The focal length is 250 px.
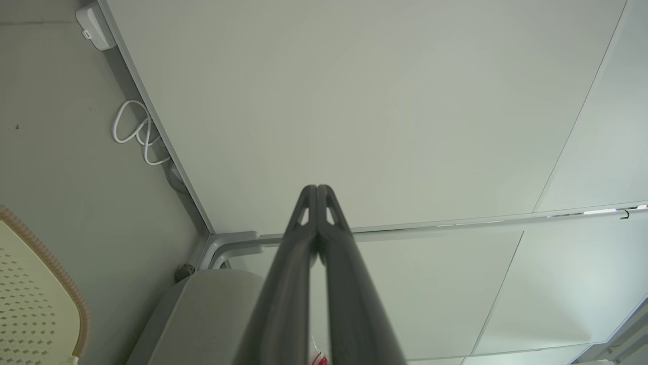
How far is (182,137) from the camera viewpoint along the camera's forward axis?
71.2 cm

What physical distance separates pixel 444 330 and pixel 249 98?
150.8 cm

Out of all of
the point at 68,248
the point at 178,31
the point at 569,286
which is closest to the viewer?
the point at 68,248

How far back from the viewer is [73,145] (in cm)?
50.9

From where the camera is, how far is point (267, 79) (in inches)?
24.70

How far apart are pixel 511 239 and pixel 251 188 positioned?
976mm

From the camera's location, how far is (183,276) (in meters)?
0.800

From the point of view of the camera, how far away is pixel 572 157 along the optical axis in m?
0.739

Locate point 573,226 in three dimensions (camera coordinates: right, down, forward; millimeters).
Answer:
(901, 189, 859)

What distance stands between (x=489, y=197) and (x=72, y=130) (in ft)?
3.850

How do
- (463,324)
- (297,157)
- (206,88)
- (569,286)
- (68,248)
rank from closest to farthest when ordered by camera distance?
(68,248)
(206,88)
(297,157)
(569,286)
(463,324)

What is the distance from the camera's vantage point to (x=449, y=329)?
132.2cm

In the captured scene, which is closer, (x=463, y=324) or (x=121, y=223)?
(x=121, y=223)

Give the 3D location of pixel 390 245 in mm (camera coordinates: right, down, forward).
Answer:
(258, 273, 960)

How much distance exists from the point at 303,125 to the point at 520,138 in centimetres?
64.0

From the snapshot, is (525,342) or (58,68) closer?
(58,68)

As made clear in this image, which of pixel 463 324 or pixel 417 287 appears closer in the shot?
pixel 417 287

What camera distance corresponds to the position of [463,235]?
0.916 meters

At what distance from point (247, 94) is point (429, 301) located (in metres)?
1.189

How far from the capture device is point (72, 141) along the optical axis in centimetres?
50.6

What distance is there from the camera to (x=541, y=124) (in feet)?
2.284

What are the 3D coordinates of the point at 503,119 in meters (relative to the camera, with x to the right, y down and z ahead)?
(0.507, -0.155, 0.690)

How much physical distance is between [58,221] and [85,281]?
0.143 m
